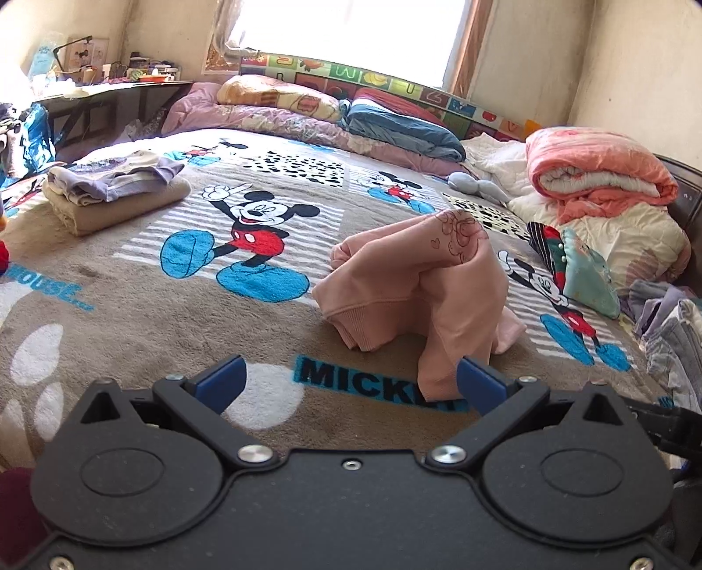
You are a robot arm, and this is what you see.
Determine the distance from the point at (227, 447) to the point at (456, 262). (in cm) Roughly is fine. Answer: 32 cm
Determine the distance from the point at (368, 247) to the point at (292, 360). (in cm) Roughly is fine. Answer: 13 cm
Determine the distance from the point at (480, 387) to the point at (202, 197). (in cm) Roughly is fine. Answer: 60 cm
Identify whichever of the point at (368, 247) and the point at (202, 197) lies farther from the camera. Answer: The point at (202, 197)
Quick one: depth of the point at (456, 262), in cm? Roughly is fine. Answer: 34 cm
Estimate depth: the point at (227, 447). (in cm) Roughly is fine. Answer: 6 cm
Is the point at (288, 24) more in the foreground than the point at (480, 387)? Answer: No
